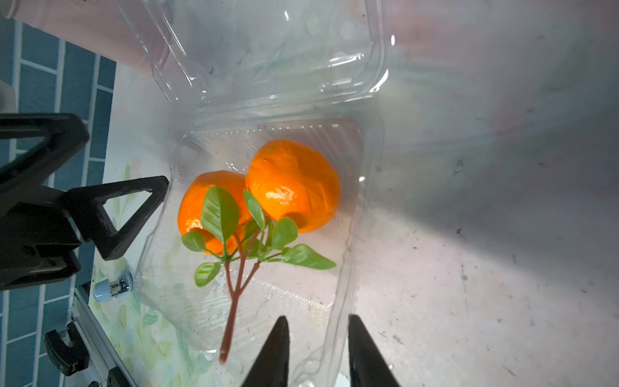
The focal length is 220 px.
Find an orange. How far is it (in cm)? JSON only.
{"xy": [293, 179], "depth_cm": 11.9}
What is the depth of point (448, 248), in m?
0.137
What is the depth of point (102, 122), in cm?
41.3
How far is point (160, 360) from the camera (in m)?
0.304
